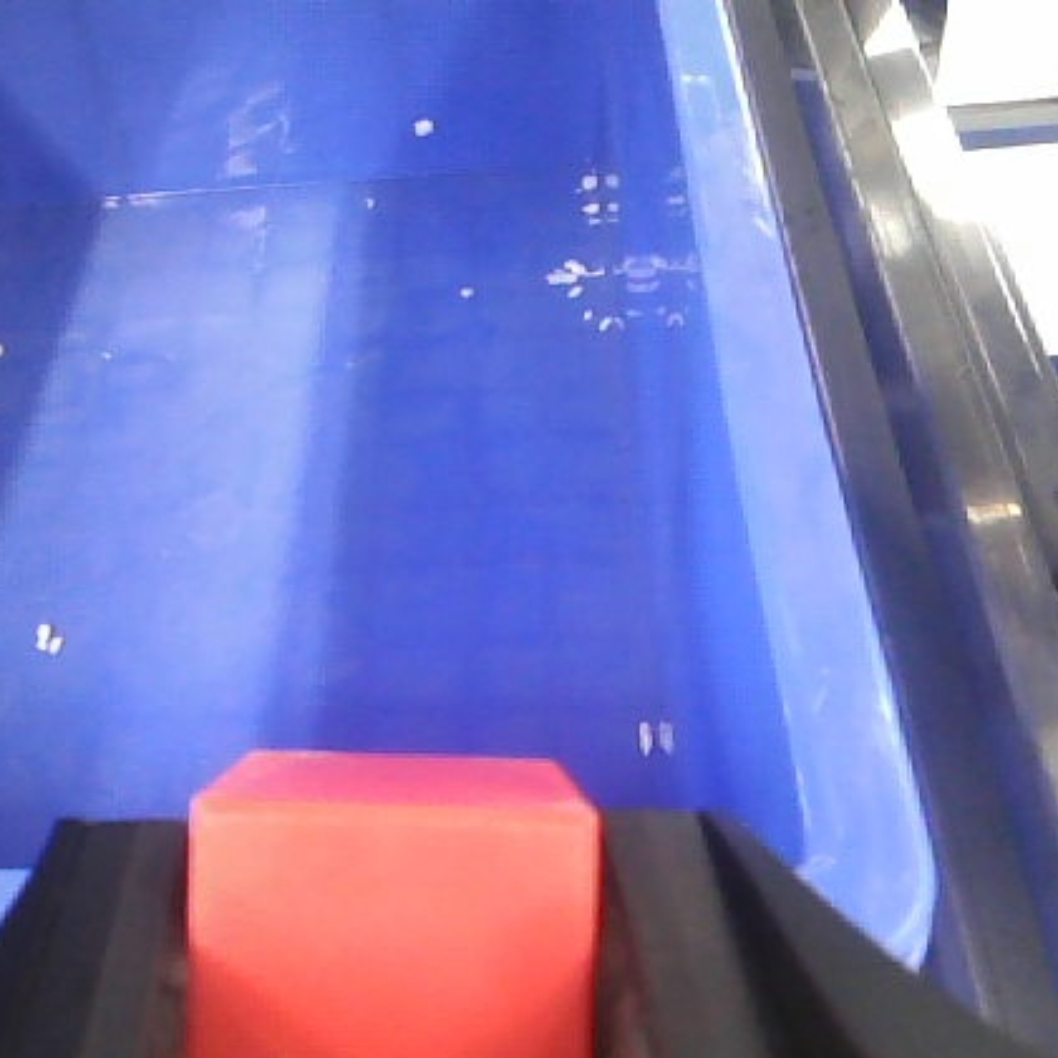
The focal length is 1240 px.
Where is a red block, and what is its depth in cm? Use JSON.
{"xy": [391, 908], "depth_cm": 9.8}
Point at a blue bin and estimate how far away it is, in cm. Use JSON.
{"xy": [112, 396], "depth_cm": 52.1}
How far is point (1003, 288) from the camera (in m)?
0.48
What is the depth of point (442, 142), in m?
0.59
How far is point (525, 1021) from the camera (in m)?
0.10
